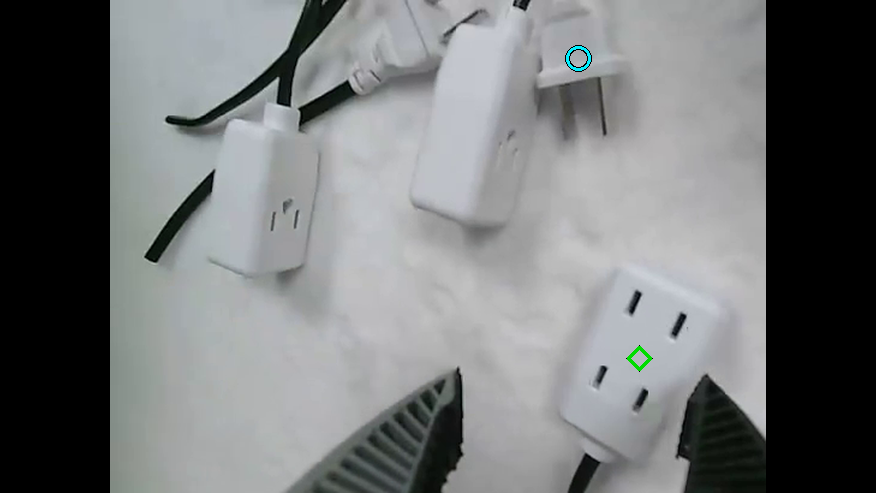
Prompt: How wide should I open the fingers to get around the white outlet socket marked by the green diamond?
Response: 2.8 centimetres.

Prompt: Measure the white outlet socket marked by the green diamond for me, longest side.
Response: 4.9 centimetres.

